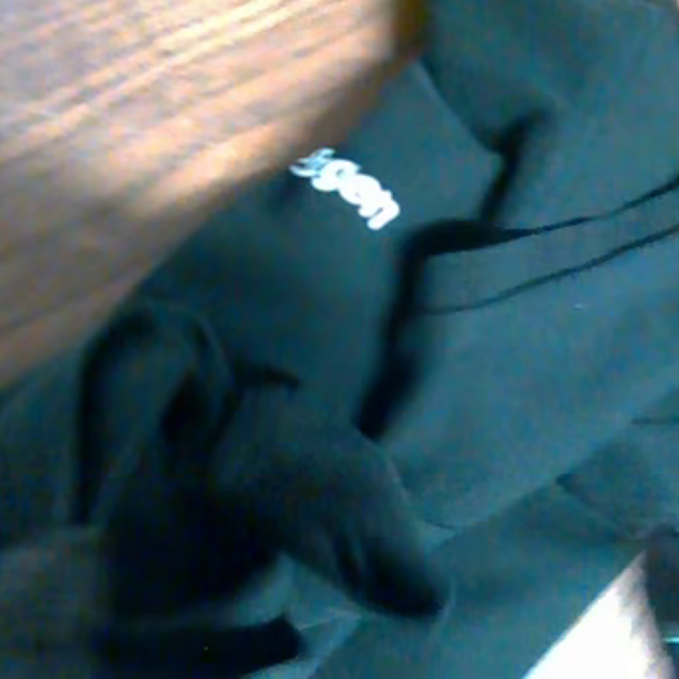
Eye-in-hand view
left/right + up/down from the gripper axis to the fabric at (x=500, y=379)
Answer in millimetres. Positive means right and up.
38, -22

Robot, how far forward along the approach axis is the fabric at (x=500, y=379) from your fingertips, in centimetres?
8.5

